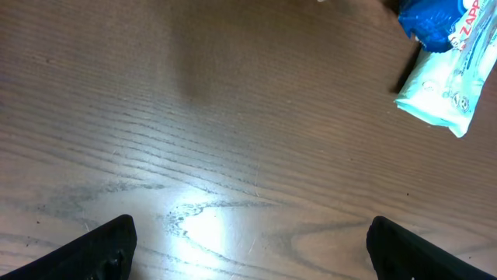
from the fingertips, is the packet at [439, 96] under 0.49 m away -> yes
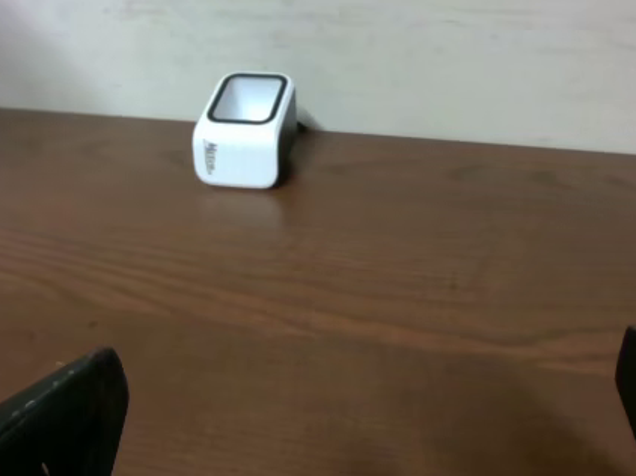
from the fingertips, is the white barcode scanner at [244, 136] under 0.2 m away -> no
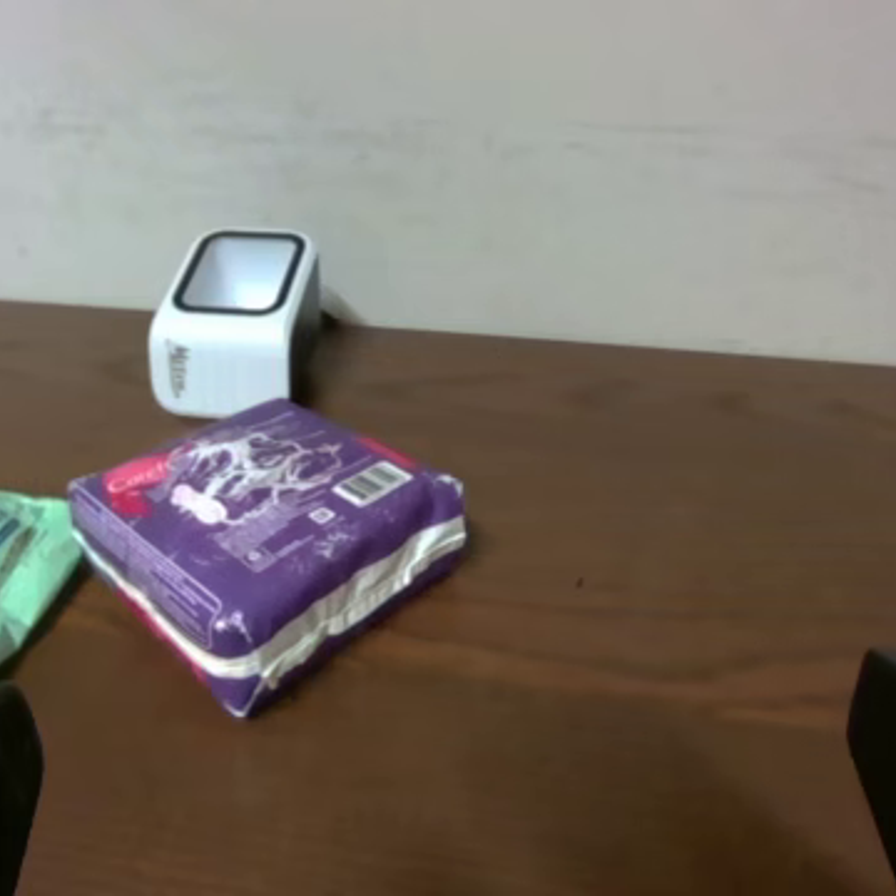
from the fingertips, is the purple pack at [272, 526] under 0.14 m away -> no
